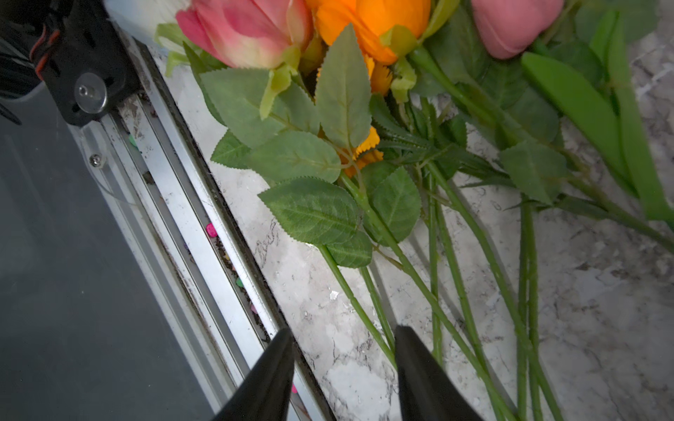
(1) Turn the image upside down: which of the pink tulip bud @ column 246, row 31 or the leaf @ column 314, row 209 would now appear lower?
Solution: The pink tulip bud
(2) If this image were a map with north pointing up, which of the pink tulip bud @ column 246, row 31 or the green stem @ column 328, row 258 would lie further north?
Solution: The pink tulip bud
